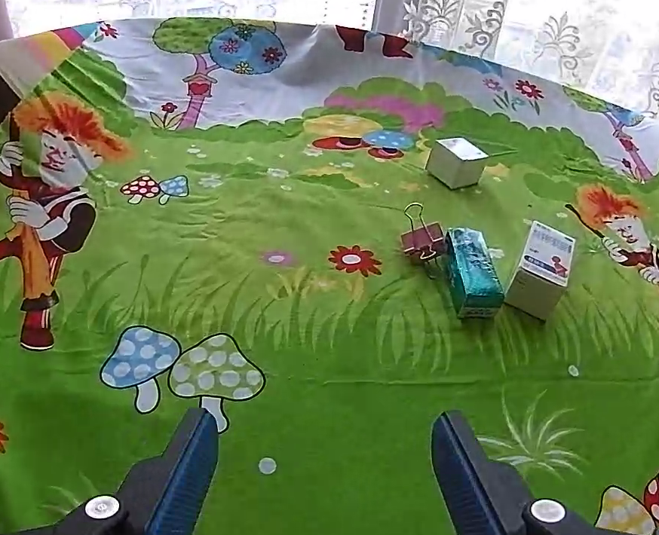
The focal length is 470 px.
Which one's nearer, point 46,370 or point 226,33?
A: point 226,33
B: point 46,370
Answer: B
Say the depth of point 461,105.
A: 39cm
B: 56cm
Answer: B
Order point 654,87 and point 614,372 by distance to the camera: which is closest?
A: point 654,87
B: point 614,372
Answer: B
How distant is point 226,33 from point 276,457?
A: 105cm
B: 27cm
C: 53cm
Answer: C
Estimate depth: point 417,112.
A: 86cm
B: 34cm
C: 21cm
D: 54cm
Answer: D
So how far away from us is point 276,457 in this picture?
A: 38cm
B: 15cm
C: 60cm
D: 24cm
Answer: D
